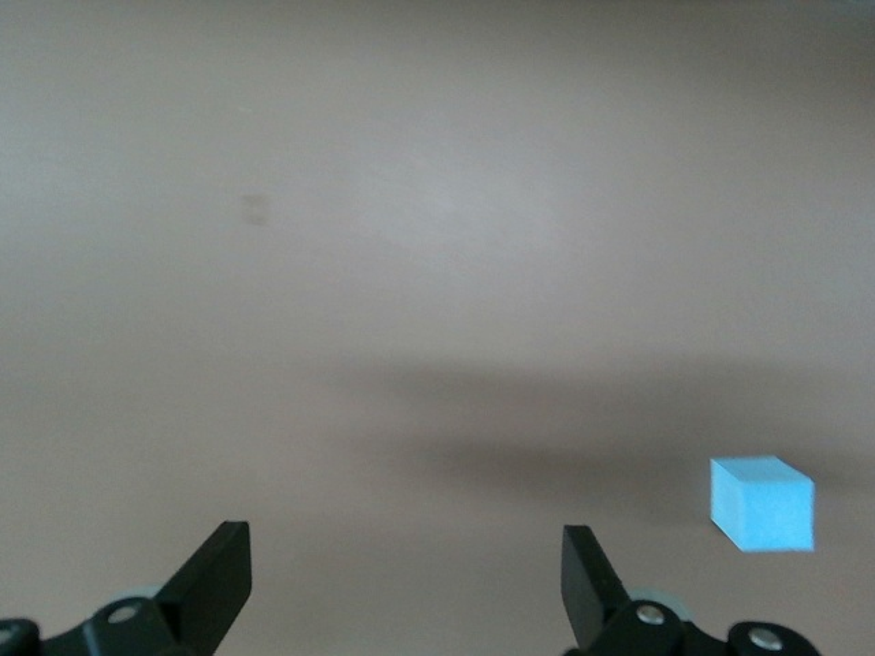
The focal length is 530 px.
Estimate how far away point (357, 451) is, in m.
0.531
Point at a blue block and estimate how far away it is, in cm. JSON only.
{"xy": [760, 498], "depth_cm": 47.2}
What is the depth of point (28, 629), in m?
0.099
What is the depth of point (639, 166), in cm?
47.4
